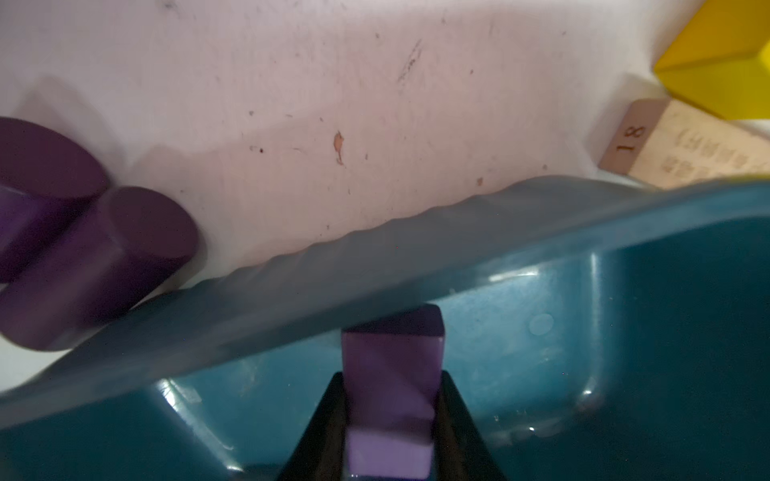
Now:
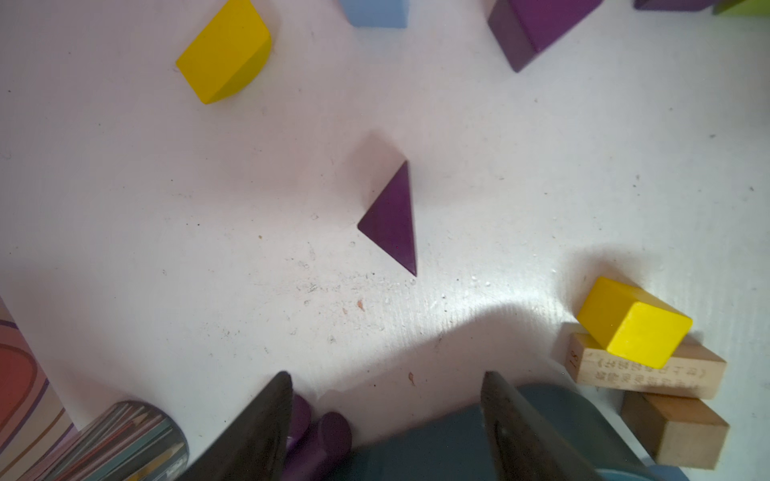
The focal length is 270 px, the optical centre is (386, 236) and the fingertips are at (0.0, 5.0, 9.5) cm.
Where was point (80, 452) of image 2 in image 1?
out of view
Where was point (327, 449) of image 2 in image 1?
[127, 244]
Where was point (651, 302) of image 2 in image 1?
out of view
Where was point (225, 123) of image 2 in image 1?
out of view
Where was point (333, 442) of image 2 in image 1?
[145, 231]
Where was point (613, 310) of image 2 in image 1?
out of view
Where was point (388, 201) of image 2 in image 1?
out of view
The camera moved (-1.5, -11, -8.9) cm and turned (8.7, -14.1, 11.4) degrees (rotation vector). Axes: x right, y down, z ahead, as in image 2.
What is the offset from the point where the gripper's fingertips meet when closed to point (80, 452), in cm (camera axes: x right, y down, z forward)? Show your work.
Match in image 1: out of view, so can't triangulate
Depth by eye ≈ 19.8 cm
Right of the camera ≈ -22.5 cm
Down from the camera ≈ 14.9 cm
From the fingertips = (right, down, depth) - fingertips = (-22.5, 14.9, 19.8) - (0.0, 5.0, 9.5) = (-22.5, 9.9, 10.3) cm
Between the fingers? no
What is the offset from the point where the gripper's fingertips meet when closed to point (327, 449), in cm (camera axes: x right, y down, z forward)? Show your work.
Match in image 1: (127, 244)
Lens distortion: small, but non-square pixels can throw off triangulation
Depth by eye ≈ 18.4 cm
Right of the camera ≈ -4.0 cm
Down from the camera ≈ 13.7 cm
From the fingertips = (right, down, depth) - fingertips = (-4.0, 13.7, 18.4) - (0.0, 5.0, 9.5) = (-4.0, 8.7, 8.9) cm
Between the fingers? no
